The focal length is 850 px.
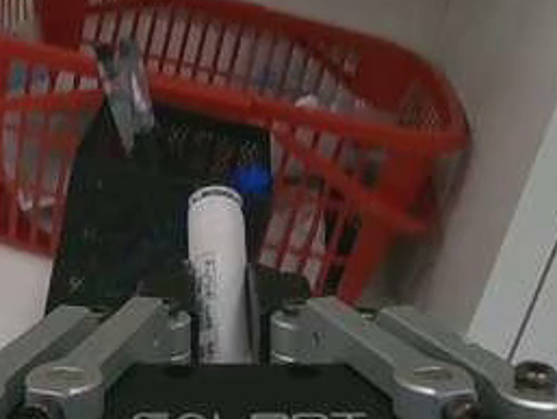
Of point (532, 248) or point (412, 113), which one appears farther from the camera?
point (412, 113)

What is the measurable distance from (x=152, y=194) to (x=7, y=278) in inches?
5.29

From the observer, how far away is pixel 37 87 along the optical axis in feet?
1.243

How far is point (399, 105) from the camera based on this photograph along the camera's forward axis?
0.522 meters

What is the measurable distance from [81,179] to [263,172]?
0.066 meters

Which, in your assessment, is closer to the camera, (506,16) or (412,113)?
(506,16)

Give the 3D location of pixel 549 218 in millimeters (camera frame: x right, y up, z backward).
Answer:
(98, -2, -328)

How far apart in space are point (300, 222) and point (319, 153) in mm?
43

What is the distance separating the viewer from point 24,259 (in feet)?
1.376

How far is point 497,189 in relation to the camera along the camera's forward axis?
356 millimetres

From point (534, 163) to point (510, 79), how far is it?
0.212ft

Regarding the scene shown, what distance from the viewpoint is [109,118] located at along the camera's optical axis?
0.348m

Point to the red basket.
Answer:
[363,118]

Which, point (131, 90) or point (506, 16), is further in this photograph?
point (506, 16)

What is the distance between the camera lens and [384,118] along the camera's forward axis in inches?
20.41

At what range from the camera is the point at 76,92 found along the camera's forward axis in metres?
0.357

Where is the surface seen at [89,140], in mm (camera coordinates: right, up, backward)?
(-74, 27, -326)

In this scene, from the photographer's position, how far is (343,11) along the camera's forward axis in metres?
0.536
